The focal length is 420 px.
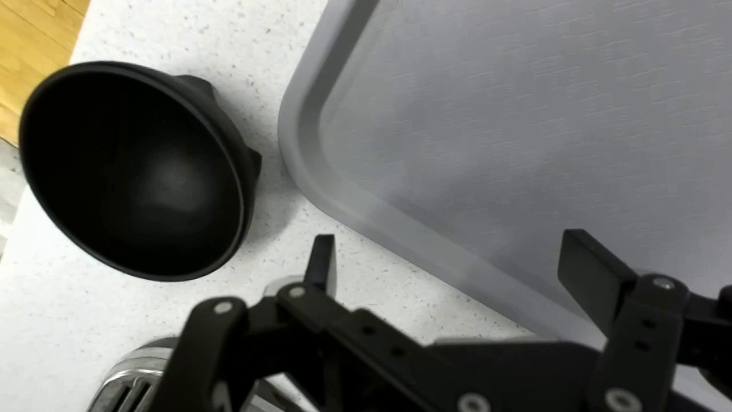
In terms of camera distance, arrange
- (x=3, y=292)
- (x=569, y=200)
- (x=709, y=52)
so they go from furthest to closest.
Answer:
(x=3, y=292), (x=569, y=200), (x=709, y=52)

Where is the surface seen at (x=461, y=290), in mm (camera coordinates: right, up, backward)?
(60, -58, -271)

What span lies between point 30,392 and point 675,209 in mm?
579

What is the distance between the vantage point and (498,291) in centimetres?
27.7

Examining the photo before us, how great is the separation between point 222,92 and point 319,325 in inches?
7.69

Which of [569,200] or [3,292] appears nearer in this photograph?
[569,200]

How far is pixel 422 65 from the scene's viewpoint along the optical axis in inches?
8.84

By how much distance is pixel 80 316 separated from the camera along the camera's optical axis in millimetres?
358

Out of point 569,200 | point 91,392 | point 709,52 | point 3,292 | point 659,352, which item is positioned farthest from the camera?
point 91,392

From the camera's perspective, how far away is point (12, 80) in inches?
48.24

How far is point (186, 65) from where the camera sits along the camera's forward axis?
24.5 centimetres

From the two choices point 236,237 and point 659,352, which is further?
point 236,237

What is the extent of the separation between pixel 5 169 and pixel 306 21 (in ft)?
5.35

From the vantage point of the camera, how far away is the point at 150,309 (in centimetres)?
34.3

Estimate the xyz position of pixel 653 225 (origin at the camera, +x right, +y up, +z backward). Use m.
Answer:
(0.168, -0.014, -0.247)

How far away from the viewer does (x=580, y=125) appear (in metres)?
0.23

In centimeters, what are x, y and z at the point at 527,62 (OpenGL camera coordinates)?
(8.2, 7.2, -21.7)

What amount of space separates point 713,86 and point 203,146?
0.28m

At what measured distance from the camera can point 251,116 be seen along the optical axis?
0.25 m

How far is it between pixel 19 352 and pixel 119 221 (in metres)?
0.26

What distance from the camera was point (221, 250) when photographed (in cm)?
23.2

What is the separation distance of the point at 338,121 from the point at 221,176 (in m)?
0.08

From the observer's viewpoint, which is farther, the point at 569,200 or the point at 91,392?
the point at 91,392
